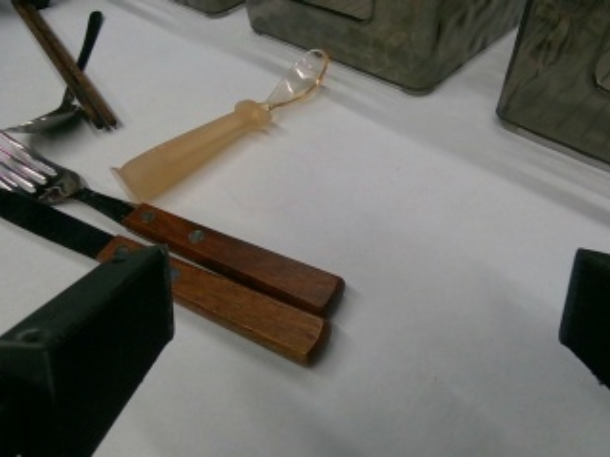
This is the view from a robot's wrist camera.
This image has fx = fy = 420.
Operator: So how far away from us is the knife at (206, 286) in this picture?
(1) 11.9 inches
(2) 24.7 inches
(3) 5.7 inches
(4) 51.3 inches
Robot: (3) 5.7 inches
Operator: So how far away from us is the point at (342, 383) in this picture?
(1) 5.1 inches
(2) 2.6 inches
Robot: (1) 5.1 inches
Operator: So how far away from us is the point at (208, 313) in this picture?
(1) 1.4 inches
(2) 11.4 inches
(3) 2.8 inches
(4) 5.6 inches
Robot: (4) 5.6 inches
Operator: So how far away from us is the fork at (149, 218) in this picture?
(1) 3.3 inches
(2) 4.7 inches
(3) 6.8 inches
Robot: (3) 6.8 inches
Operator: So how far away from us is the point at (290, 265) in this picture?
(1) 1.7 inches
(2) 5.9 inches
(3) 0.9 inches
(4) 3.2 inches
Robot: (2) 5.9 inches
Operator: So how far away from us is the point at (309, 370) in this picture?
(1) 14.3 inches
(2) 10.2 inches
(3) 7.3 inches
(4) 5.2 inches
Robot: (4) 5.2 inches
